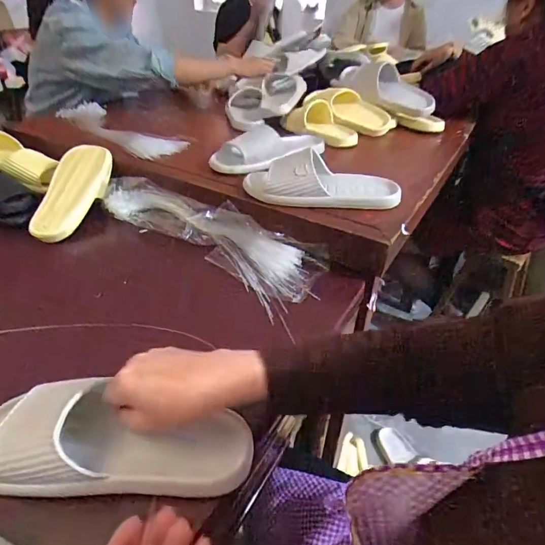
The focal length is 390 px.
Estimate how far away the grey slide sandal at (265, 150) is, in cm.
80.3
